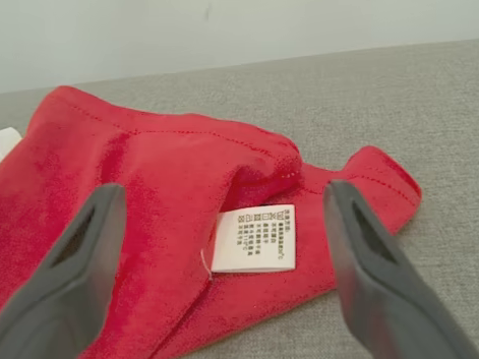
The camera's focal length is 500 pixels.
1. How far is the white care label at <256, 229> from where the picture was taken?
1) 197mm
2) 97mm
1) 197mm
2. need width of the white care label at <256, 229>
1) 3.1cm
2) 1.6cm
1) 3.1cm
